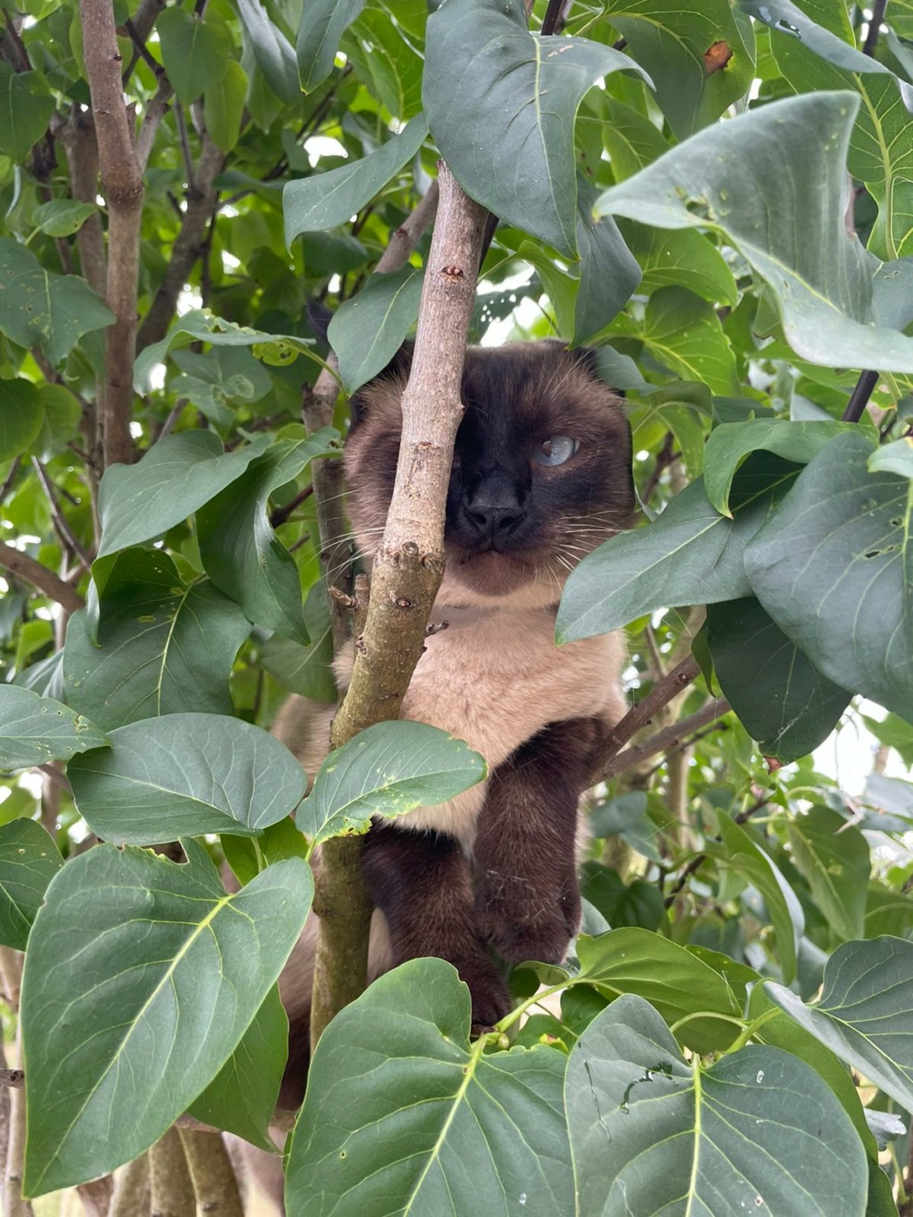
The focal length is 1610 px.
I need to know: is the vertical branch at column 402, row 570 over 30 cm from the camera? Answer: yep
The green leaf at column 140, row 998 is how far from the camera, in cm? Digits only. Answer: 44.2
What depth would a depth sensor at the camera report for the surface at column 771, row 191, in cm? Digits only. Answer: 41.3
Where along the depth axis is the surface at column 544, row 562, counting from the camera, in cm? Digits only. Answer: 62.3
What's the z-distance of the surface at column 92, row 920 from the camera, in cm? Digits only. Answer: 44.6
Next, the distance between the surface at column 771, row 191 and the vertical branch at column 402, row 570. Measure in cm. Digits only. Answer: 15.5
